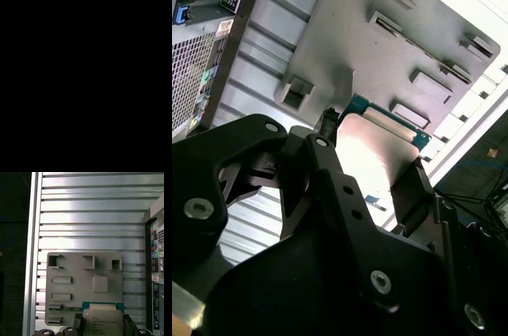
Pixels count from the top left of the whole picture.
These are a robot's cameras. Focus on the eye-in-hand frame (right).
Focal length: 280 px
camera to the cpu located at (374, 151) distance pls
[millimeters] 149
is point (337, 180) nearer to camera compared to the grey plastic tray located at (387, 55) yes
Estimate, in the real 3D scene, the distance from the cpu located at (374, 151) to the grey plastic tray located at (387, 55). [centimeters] 23.3
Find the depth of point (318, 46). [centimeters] 33.7
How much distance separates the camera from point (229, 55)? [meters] 0.336
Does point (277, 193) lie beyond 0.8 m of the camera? no
